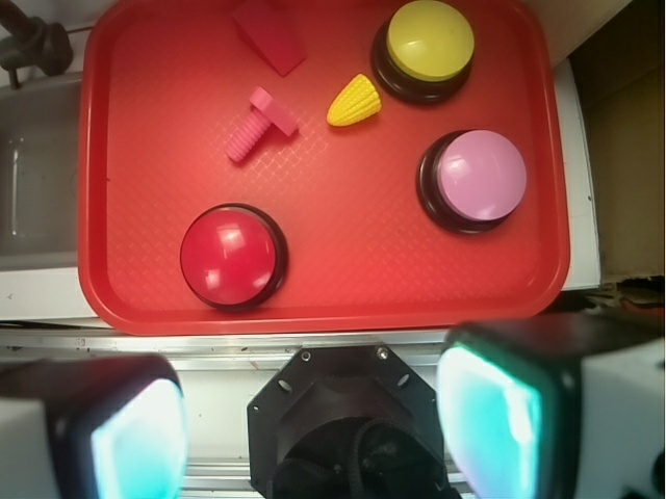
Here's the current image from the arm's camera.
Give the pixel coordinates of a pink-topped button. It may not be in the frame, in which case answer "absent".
(476,178)
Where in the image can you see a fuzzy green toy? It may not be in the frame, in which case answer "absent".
absent
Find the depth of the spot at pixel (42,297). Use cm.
29.1
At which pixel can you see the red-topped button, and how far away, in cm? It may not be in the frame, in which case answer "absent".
(231,257), 25.1 cm
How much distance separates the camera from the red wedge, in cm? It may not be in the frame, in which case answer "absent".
28.6
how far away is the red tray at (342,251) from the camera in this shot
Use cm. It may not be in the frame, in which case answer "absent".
28.9
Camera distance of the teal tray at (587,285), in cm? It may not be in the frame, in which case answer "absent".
absent
